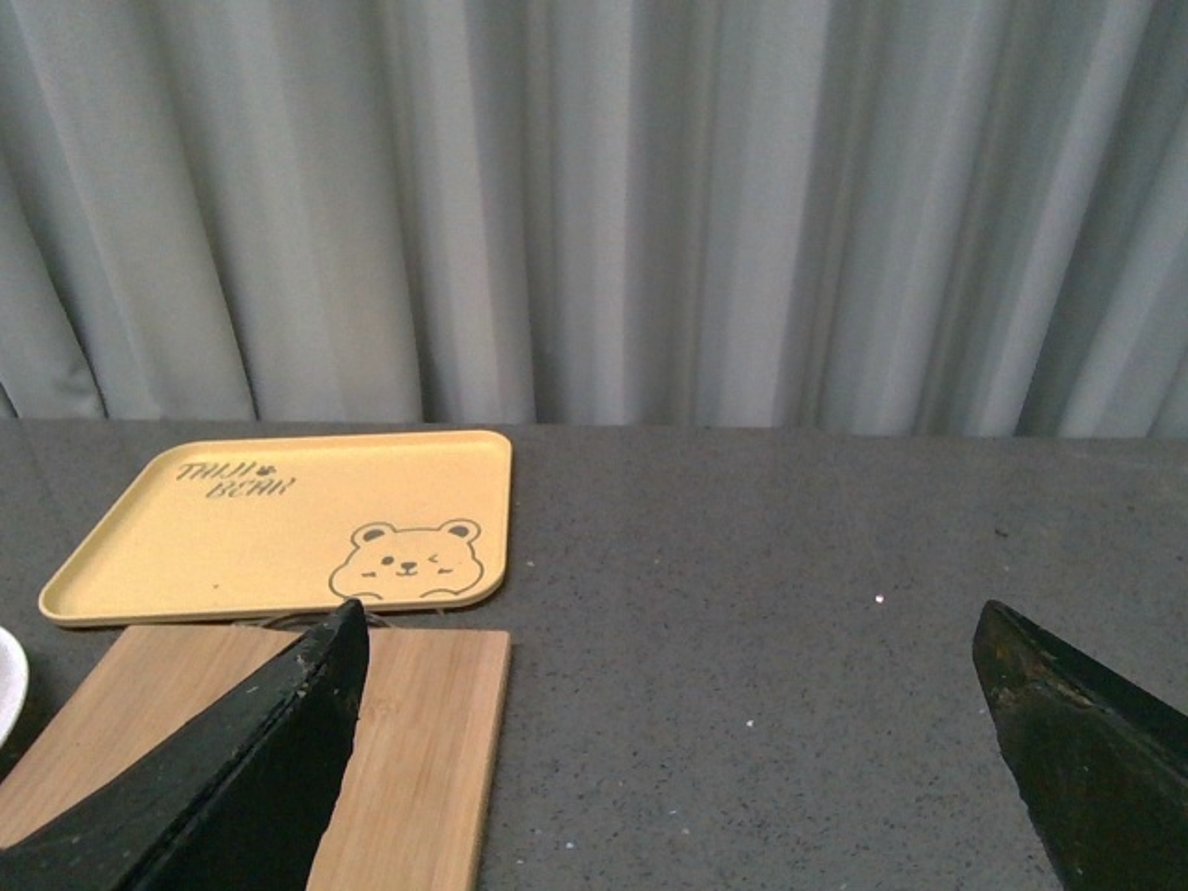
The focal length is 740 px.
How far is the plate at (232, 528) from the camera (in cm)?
54.7
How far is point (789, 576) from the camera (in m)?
0.52
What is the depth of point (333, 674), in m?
0.09
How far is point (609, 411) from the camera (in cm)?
72.9
